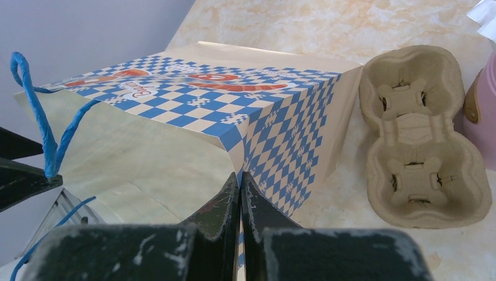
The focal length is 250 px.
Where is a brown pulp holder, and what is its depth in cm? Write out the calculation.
Position in the image: (429, 190)
Edge pixels: (393, 51), (437, 228)
Size in the image = √((437 - 393)² + (228 - 51)²) = 182 px
Real size ≈ 21.3 cm
Depth = focal length × real size / size in the image = 250 × 21.3 / 182 = 29.3 cm
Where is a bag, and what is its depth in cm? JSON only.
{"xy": [259, 102], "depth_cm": 16.0}
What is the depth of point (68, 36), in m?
0.547
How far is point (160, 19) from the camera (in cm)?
68.6
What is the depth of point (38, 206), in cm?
63.7
